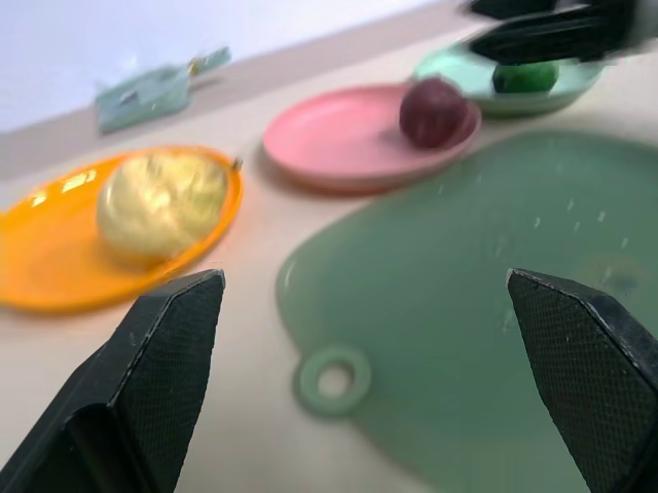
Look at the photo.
Okay, how far behind the surface at <297, 393> does the spot at <523, 76> sit, in cm? -> About 17.7 cm
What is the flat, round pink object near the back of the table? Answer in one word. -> Plate
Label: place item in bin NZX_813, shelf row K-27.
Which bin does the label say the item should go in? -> Bin NZX_813
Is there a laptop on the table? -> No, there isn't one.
depth from camera for the surface at <637, 45>
Give it in cm. -> About 24.5 cm
How far apart are the spot at <523, 76> and the surface at <154, 104> in real space, point to point, in cm? -> About 43.6 cm
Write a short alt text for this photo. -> A robot gripper's view of a pale table with colourful plates holding round objects and a large green mat or board.
